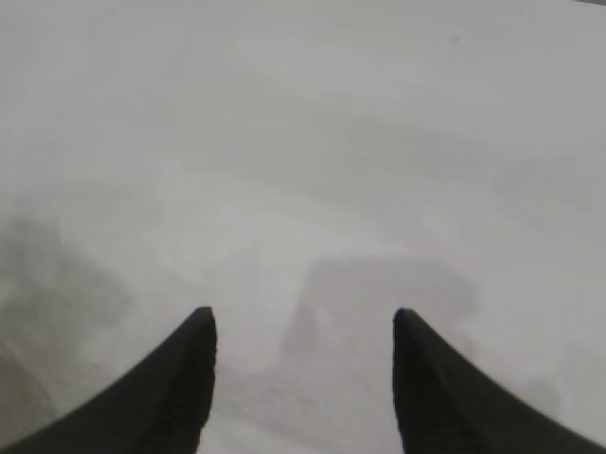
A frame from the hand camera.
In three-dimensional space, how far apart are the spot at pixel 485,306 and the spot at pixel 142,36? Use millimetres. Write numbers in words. two hundred sixty-one millimetres
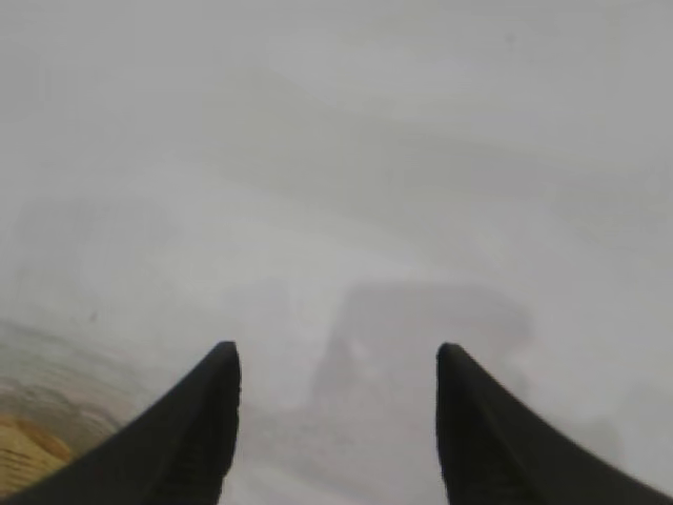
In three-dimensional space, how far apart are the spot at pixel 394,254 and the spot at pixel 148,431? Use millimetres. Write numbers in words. one hundred eighty-five millimetres
